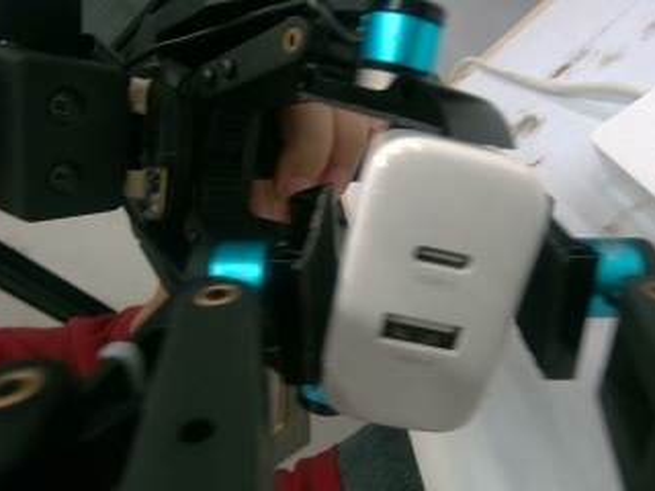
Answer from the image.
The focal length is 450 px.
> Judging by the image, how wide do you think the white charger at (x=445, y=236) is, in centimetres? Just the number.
3.3
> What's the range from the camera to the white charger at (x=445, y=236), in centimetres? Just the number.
7.7
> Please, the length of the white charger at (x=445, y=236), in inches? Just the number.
2.2
